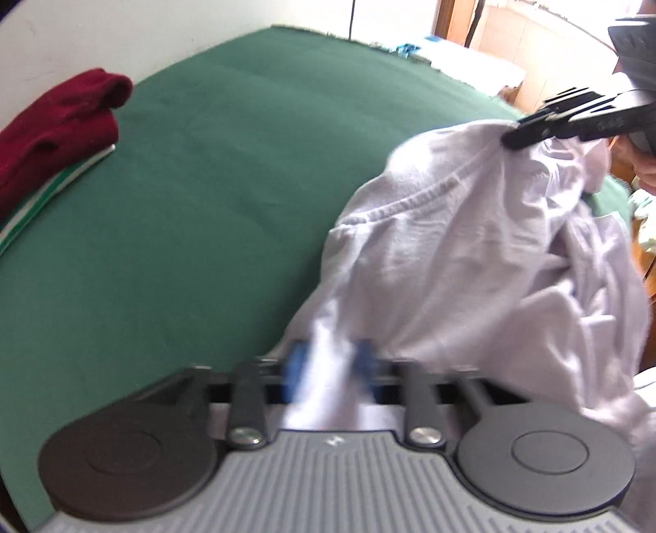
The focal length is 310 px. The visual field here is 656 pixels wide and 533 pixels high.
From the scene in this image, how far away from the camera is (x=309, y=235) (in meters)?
0.24

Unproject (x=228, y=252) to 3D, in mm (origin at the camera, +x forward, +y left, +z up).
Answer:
(227, 86, 17)

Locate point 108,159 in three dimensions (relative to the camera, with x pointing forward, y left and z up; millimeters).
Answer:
(286, 293, 146)

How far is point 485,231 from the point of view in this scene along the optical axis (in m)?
0.18

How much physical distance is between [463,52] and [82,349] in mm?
1350

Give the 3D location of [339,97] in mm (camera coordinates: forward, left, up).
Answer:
(355, 0, 234)

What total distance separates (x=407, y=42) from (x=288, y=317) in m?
1.09

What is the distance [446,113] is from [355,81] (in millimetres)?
141

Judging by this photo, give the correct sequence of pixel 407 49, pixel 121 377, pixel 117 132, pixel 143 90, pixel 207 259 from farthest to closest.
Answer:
pixel 407 49, pixel 143 90, pixel 117 132, pixel 207 259, pixel 121 377

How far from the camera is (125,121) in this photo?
0.33m

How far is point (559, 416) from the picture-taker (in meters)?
0.06

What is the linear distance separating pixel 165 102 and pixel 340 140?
0.29 meters

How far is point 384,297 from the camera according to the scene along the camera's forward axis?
0.16 metres

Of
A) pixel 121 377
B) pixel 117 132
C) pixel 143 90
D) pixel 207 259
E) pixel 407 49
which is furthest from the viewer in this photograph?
pixel 407 49

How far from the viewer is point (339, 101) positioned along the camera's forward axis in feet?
1.15

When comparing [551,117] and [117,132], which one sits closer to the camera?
[551,117]

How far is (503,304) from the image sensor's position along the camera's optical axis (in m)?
0.16

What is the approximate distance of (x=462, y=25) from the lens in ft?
3.14

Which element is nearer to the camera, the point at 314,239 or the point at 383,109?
the point at 314,239

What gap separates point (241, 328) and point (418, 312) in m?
0.12

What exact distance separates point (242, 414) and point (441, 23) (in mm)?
1453

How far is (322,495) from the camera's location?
0.04 m

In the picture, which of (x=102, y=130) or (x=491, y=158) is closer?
(x=491, y=158)
